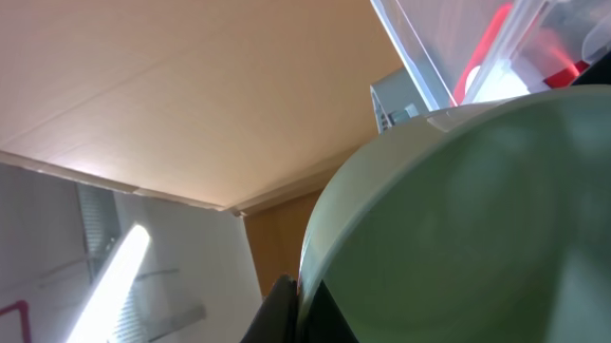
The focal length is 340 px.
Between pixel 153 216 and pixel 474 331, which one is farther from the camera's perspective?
pixel 153 216

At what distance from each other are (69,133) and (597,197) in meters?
0.74

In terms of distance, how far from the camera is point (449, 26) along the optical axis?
1.383ft

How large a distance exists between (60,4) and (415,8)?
1.569 feet

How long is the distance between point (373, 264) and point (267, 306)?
67 mm

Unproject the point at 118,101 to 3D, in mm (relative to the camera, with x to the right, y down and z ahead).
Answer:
(-325, -122, 586)

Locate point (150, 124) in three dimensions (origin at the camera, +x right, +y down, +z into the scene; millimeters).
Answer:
(-306, -94, 669)

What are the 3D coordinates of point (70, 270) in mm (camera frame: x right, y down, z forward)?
(-1166, 493, 1675)

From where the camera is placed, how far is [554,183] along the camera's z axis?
0.395 ft

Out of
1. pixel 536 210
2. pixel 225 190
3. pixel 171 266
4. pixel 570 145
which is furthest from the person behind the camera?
pixel 171 266

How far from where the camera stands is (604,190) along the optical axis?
11.4 cm

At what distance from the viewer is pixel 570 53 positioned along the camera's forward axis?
0.23 metres

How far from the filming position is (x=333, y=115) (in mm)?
850

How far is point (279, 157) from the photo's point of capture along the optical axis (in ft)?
3.18

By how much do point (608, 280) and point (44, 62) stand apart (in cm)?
62.3

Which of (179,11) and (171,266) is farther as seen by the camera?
(171,266)

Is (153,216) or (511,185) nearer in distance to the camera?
(511,185)

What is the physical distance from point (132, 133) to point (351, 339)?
28.26 inches

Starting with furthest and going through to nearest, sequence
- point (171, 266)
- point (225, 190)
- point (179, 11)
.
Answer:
point (171, 266) → point (225, 190) → point (179, 11)

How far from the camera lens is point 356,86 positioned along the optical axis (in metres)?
0.76

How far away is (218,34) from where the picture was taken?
20.49 inches

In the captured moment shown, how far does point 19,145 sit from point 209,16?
0.44 metres

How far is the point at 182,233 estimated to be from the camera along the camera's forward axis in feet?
7.24
